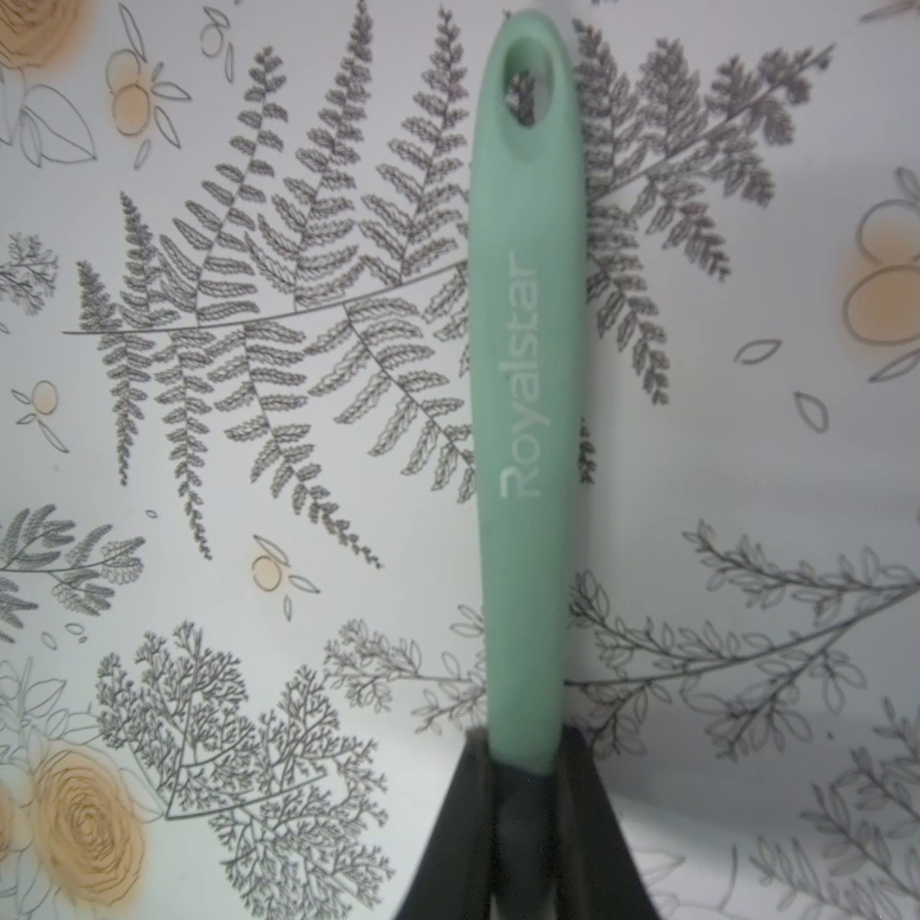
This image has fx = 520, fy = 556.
(1) What is the current distance between the fingertips and the mint-handled utensil at (527, 835)?
Solution: 0.5 inches
